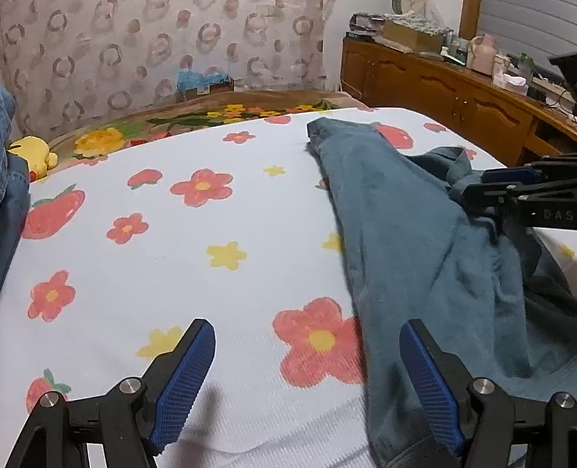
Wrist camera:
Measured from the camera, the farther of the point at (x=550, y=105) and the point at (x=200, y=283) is the point at (x=550, y=105).
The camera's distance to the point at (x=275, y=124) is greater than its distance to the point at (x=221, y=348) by 21.4 cm.
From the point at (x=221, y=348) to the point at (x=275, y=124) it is 28.8 cm.
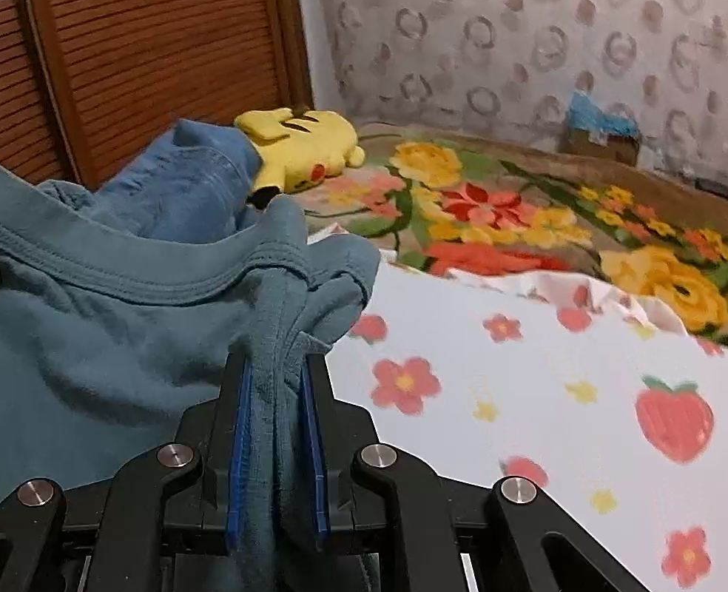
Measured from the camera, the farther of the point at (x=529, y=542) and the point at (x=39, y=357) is the point at (x=39, y=357).
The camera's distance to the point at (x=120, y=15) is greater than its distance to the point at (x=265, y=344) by 57.9 cm.
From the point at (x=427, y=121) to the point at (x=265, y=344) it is 213.5 cm.
